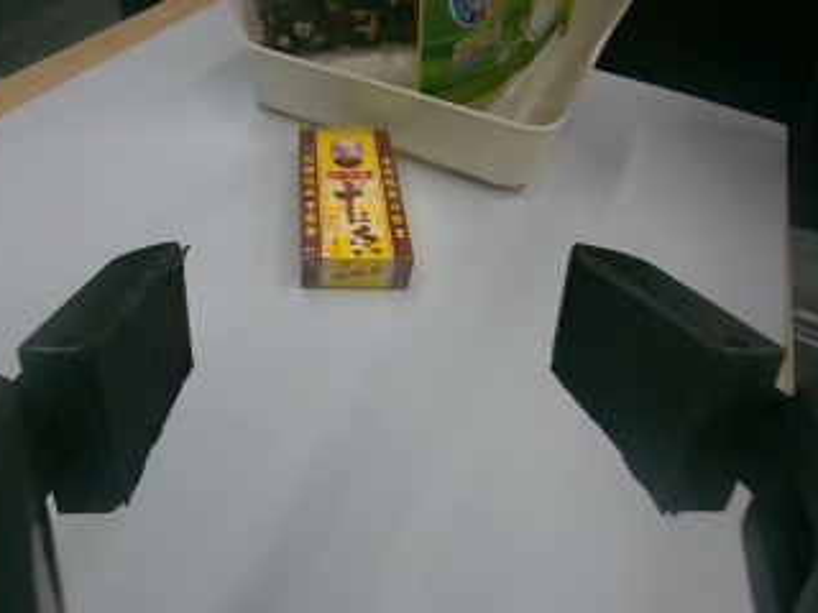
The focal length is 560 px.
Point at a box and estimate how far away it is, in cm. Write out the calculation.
Position in the image: (354, 220)
Edges: (300, 208), (402, 208)
Size in pixels = 402 - 300 = 102 px
Real size: about 5.7 cm
Distance = focal length * real size / size in pixels = 560 * 5.7 / 102 = 31.3 cm
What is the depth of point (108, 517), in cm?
21.4
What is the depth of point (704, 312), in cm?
7.9
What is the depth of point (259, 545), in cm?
21.2
